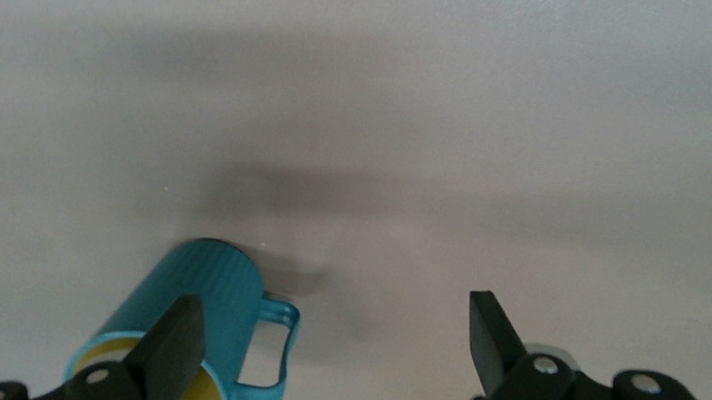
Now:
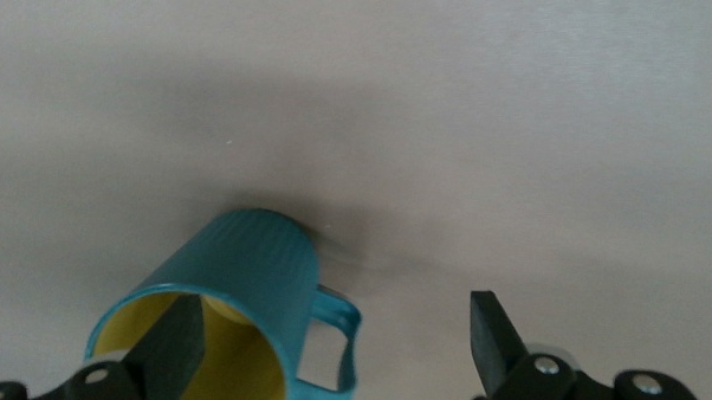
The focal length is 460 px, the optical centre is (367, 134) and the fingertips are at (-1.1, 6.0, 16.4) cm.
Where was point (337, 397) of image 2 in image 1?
[272, 391]
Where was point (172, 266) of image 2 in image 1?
[125, 311]
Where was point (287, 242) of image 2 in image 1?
[226, 266]
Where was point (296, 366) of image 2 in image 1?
[237, 373]
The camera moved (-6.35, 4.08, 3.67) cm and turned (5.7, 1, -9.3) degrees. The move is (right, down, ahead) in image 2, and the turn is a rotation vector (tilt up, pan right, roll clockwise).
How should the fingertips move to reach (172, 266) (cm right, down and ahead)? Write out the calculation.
Match in image 1: (125, 311)
Lens distortion: small
With the camera's turn undone = (125, 311) rotated by (-5.7, -1, 9.3) degrees = (74, 323)
Parallax in x = 74 - 172 = -98 px
Pixels from centre = 74 - 367 = -293 px
Depth = (focal length * move right - pixels from centre * move ahead) / parallax = (460 * (-6.35) - (-293) * 3.67) / (-98) = (-2921 - (-1075.31)) / (-98) = -1845.69 / (-98) = 18.8 cm
Right of the camera ~ -8.1 cm
Down from the camera ~ 5.5 cm
From the fingertips = (right, down, depth) - fingertips = (-8.1, 5.5, 18.8) - (-1.1, 6.0, 16.4) = (-7.0, -0.5, 2.4) cm
Between the fingers? no
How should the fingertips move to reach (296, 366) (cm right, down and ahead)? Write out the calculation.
Match in image 1: (237, 373)
Lens distortion: small
With the camera's turn undone = (237, 373) rotated by (-5.7, -1, 9.3) degrees = (177, 409)
Parallax in x = 177 - 296 = -119 px
Pixels from centre = 177 - 367 = -190 px
Depth = (focal length * move right - pixels from centre * move ahead) / parallax = (460 * (-6.35) - (-190) * 3.67) / (-119) = (-2921 - (-697.3)) / (-119) = -2223.7 / (-119) = 18.7 cm
Right of the camera = (x - centre x) * depth / focal length = (296 - 367) * 18.7 / 460 = -2.9 cm
Down from the camera = (y - centre y) * depth / focal length = (366 - 134) * 18.7 / 460 = 9.4 cm
From the fingertips = (right, down, depth) - fingertips = (-2.9, 9.4, 18.7) - (-1.1, 6.0, 16.4) = (-1.8, 3.4, 2.3) cm
Between the fingers? no
